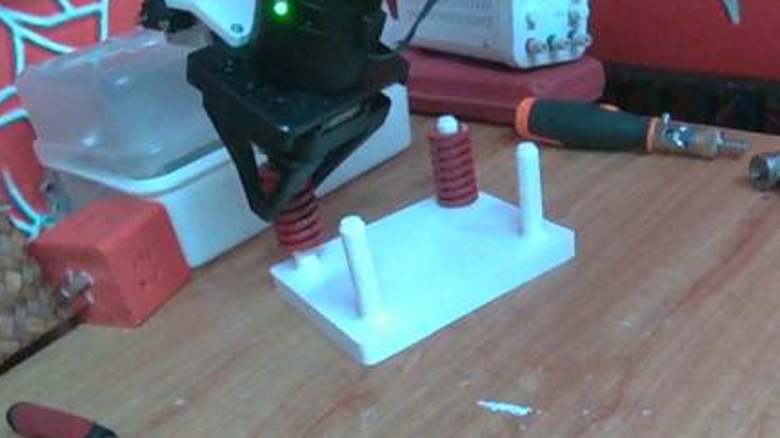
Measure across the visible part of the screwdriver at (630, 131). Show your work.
True span ≈ 18.4 cm
Endpoints: (517, 117), (746, 146)
Span in pixels = √((746 - 517)² + (146 - 117)²) = 231 px
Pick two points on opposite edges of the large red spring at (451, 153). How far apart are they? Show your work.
True span ≈ 6.1 cm
Endpoints: (446, 116), (459, 206)
Span in pixels = √((459 - 446)² + (206 - 116)²) = 91 px
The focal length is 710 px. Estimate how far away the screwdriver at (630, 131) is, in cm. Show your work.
Distance = focal length × true span / span in pixels = 710 × 18.4 / 231 = 56.6 cm
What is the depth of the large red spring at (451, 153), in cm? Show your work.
Distance = focal length × true span / span in pixels = 710 × 6.1 / 91 = 47.6 cm
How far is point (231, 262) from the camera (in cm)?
49.9
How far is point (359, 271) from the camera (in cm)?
37.6
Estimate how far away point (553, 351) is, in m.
0.377
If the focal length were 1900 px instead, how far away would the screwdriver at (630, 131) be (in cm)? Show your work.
Distance = focal length × true span / span in pixels = 1900 × 18.4 / 231 = 151.3 cm
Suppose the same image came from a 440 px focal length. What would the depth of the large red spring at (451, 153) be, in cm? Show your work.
Distance = focal length × true span / span in pixels = 440 × 6.1 / 91 = 29.5 cm
